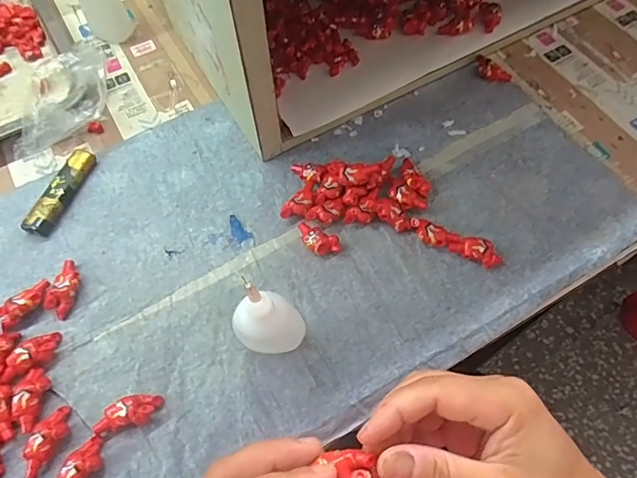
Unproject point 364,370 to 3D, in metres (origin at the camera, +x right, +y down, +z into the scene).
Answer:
(0.031, 0.090, 0.322)

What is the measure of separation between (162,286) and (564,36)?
44.7cm

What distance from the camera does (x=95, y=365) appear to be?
327 mm

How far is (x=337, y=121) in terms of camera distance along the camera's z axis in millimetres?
420

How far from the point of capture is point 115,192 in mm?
391

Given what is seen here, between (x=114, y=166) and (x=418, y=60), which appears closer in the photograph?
(x=114, y=166)

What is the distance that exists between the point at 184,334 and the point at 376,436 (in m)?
0.17

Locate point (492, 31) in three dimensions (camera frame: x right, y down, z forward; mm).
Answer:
(165, -196, 447)

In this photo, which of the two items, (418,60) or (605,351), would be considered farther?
(605,351)

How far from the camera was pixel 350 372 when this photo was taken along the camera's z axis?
32.2 centimetres

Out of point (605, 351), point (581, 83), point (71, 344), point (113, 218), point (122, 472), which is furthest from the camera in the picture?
point (605, 351)

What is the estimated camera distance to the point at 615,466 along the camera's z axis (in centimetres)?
92.2

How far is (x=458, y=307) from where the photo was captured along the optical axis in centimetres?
34.1

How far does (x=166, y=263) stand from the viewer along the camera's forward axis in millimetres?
361

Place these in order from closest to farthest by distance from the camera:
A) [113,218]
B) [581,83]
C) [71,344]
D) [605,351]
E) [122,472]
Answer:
[122,472], [71,344], [113,218], [581,83], [605,351]

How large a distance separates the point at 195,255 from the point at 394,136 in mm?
198

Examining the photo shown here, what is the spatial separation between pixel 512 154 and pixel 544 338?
77.0cm

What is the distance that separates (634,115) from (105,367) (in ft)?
1.58

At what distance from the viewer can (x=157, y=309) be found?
13.61 inches

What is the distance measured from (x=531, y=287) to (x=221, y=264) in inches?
9.16

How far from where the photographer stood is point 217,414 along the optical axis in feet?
1.02

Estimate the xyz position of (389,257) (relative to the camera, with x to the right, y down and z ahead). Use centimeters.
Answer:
(5.4, 1.4, 36.2)

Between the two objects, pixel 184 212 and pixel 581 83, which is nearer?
pixel 184 212
